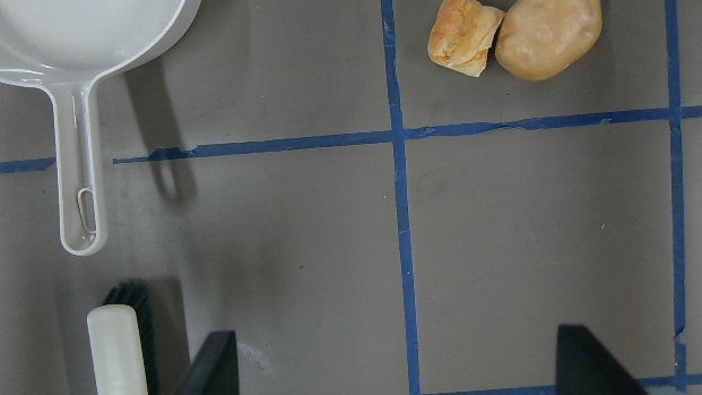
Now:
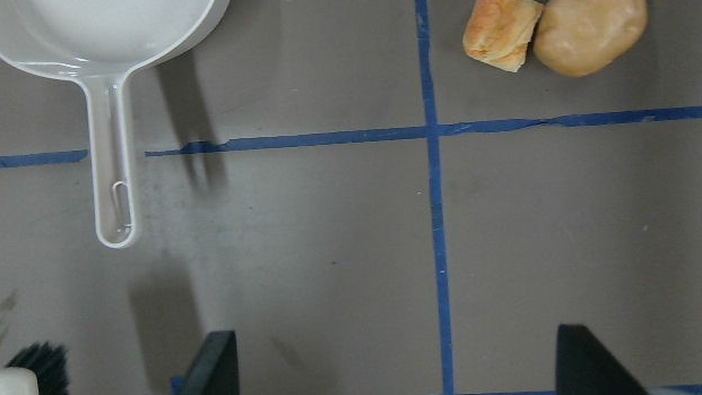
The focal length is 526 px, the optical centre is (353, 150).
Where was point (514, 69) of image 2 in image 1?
[476, 74]
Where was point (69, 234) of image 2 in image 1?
[35, 242]
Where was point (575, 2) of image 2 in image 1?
[533, 10]
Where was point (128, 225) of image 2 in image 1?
[93, 232]
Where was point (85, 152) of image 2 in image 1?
[52, 160]
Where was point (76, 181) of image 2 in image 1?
[42, 190]
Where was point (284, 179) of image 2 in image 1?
[252, 184]
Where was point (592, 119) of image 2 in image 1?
[553, 122]
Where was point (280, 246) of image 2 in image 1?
[250, 251]
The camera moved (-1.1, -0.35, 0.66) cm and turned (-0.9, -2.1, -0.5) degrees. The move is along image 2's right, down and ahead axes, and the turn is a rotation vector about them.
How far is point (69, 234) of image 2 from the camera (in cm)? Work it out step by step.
In image 1: (35, 242)
Lens distortion: small
Corrected for the turn = (35, 242) rotated by (0.9, 2.1, 0.5) degrees = (61, 229)
Parallax in x = 61 - 69 = -8 px, too small to triangulate
Depth by eye: about 47.2 cm
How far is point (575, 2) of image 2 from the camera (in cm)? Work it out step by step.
In image 1: (533, 10)
Lens distortion: small
Corrected for the turn = (533, 10) rotated by (0.9, 2.1, 0.5) degrees = (557, 1)
Parallax in x = 557 - 575 = -18 px
Pixels from centre = 557 - 353 = 204 px
Depth = (focal length * move right - pixels from centre * move ahead) / parallax = (526 * (-1.1) - 204 * 0.66) / (-18) = (-578.6 - 134.64) / (-18) = -713.24 / (-18) = 39.6 cm
